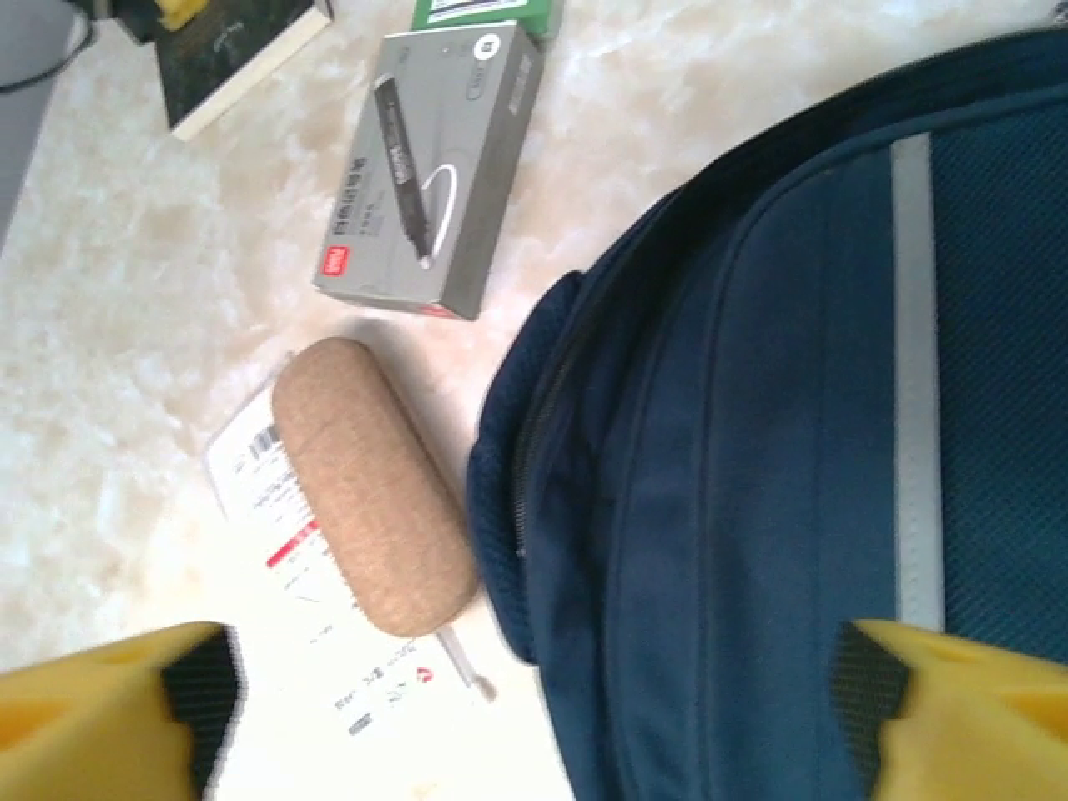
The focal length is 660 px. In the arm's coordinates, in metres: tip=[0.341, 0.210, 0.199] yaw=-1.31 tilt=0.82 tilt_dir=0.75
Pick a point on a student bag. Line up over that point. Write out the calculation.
Student bag: pixel (785, 453)
Going straight down, the gripper lands at: (707, 613)
Error right in the image ≈ 0.026 m
Error up in the image ≈ 0.045 m
Image right, in the arm's axes = (cos(yaw), sin(yaw)) = (cos(-1.31), sin(-1.31)) = (0.258, -0.966)
Image up, in the arm's axes = (-sin(yaw), cos(yaw)) = (0.966, 0.258)
Move = error right × image right + error up × image up = 0.026 × (0.258, -0.966) + 0.045 × (0.966, 0.258) = (0.050, -0.014) m
Goal = tip + move = (0.341, 0.210) + (0.050, -0.014) = (0.391, 0.196) m
Length of the move = √(0.050² + (-0.014)²) = 0.052 m
Lined up before the move (within 0.02 m)? 0.052 ≥ 0.02, so no
